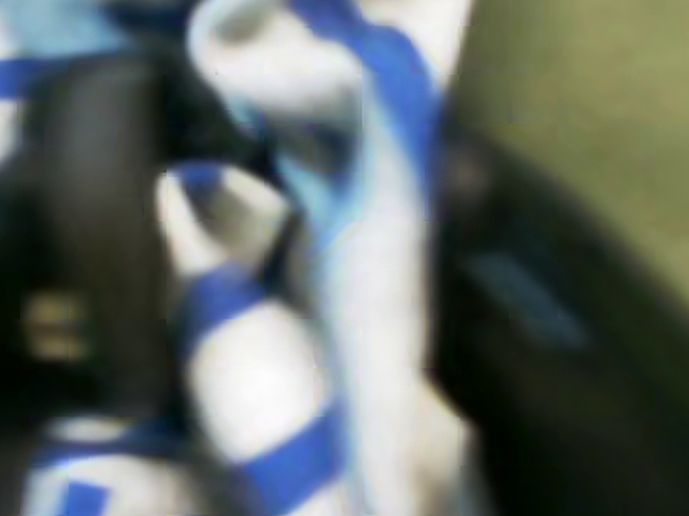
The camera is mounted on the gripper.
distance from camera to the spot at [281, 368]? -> 3.4 in
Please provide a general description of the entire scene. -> The photo is a blurry close-up of crumpled white fabric with blue and light blue markings, running down the middle of the view. Dark, indistinct shapes lie on either side of it. A plain olive-green area fills the upper right corner.
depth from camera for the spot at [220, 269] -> 3.6 in
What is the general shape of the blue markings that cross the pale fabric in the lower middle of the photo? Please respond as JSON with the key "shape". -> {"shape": "bands"}
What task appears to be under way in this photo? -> The task appears to involve handling cloth, although the blur makes the exact action unclear.
